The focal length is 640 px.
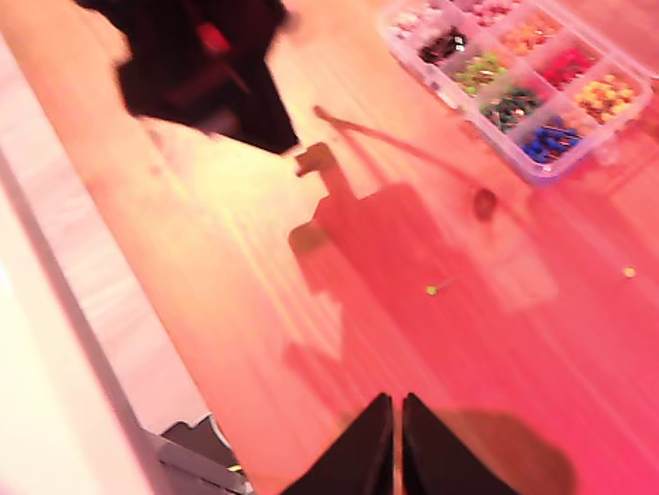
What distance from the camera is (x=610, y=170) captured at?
10.69 inches

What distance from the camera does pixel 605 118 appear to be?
0.892 ft

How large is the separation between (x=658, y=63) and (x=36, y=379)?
0.312m

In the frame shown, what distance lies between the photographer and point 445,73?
300 mm

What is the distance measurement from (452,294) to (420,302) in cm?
1.4

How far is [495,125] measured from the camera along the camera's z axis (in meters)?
0.285

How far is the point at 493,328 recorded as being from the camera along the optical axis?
25.7 centimetres

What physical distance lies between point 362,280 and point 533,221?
0.079 metres

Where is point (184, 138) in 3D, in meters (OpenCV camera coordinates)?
(-0.075, -0.057, 0.348)

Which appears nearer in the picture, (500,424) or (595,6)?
(500,424)

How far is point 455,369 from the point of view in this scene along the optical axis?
25.5 cm

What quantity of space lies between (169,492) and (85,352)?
0.075 m

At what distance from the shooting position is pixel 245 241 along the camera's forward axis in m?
0.310

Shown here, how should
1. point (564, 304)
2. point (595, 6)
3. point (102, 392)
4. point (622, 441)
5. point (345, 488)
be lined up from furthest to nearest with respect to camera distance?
point (595, 6) → point (102, 392) → point (564, 304) → point (622, 441) → point (345, 488)

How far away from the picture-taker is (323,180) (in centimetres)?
31.2

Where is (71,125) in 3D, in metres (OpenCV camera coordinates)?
(-0.141, -0.067, 0.374)

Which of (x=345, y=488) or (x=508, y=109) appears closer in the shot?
(x=345, y=488)
